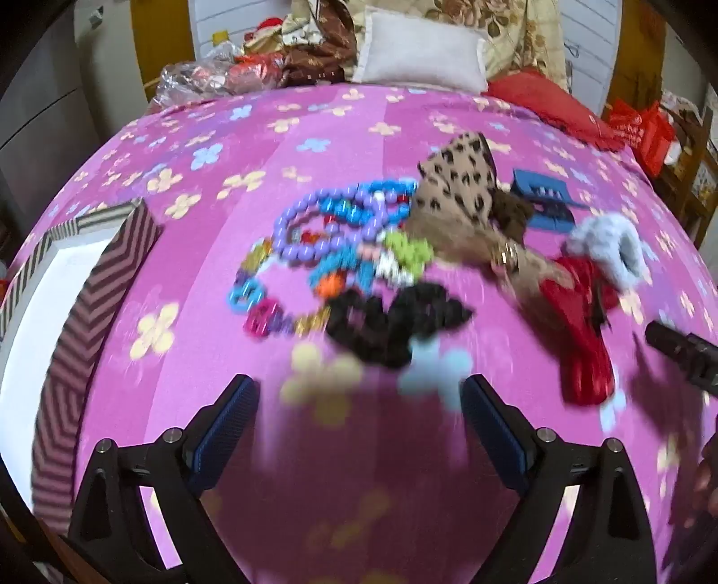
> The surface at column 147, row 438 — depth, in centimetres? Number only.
10.0
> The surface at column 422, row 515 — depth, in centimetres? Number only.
8.7
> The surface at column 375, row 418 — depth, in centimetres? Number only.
11.0
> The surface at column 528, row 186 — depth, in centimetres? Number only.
16.3
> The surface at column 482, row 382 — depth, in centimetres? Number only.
9.8
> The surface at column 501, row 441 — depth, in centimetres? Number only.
7.2
